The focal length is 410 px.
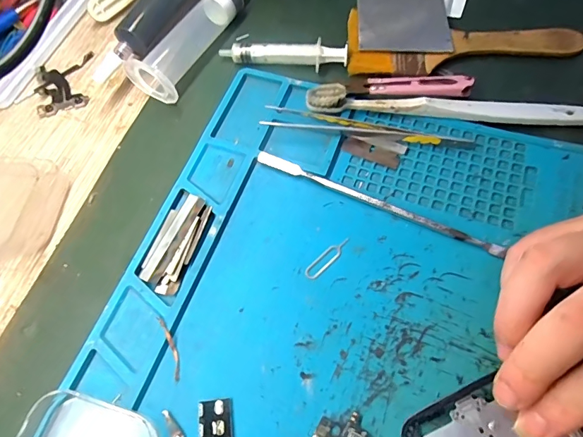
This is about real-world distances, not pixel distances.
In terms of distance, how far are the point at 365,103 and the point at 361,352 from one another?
158mm

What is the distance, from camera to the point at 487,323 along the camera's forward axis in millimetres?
211

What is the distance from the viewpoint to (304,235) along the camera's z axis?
0.24 metres

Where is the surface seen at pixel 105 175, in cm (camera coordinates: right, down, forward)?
(-12.2, -2.9, 26.8)

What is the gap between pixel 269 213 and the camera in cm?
24.7

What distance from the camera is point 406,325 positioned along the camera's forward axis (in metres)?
0.21

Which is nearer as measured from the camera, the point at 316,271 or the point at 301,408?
the point at 301,408

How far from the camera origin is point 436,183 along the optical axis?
0.818 ft

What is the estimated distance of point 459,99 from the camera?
0.884 ft

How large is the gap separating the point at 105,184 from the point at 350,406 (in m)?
0.20

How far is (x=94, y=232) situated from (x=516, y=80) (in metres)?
0.30

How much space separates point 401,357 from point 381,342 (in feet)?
0.04

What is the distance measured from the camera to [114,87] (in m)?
0.31

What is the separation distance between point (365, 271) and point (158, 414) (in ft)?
0.42

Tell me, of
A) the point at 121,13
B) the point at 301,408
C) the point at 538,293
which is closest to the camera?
the point at 538,293

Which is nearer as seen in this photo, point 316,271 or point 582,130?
point 316,271

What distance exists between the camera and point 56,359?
0.720 ft

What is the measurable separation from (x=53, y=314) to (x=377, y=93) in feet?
0.79

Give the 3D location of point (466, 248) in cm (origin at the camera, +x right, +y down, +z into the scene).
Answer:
(9.9, 1.7, 22.9)

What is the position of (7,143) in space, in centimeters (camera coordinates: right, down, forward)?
(-20.3, -5.4, 29.0)

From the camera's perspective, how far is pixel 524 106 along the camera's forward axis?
26.4 cm

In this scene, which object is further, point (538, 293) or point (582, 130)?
point (582, 130)

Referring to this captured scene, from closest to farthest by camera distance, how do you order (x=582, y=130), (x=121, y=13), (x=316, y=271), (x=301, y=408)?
1. (x=301, y=408)
2. (x=316, y=271)
3. (x=582, y=130)
4. (x=121, y=13)
